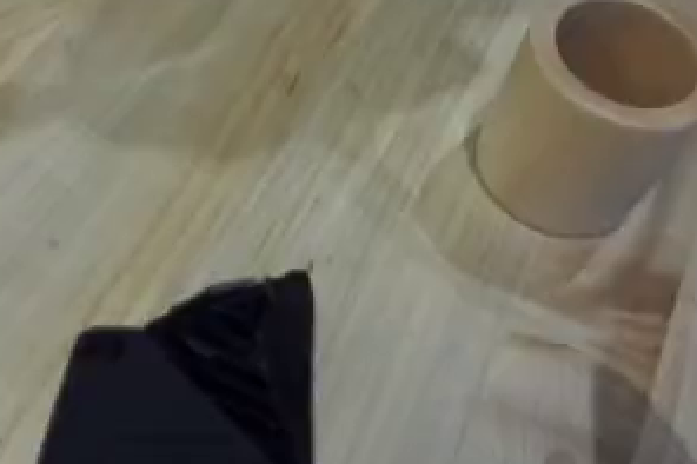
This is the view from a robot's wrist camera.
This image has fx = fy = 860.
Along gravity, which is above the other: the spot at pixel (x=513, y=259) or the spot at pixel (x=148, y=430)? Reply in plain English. It's the spot at pixel (x=148, y=430).
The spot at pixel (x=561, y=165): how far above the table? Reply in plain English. It's 0.031 m up.
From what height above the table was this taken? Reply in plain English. The camera is at 0.230 m.
